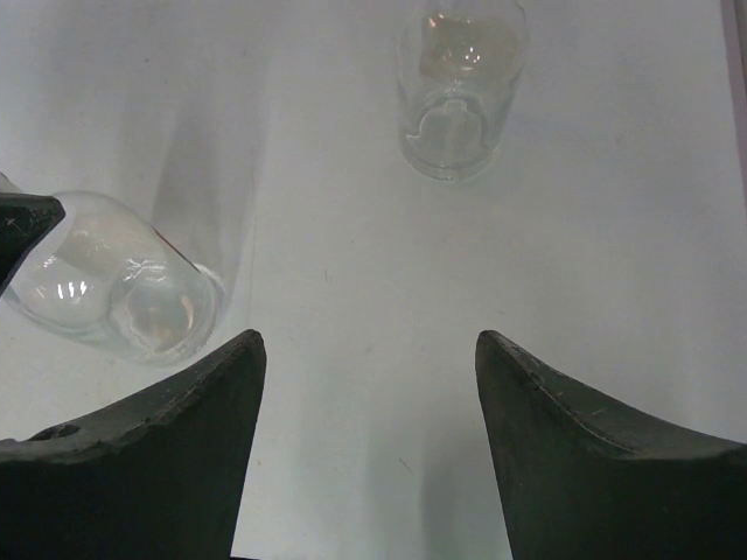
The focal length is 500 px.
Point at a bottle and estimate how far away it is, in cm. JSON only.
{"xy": [462, 40], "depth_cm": 32.9}
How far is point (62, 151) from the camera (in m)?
0.497
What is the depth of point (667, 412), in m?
0.394
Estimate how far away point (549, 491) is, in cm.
8.7
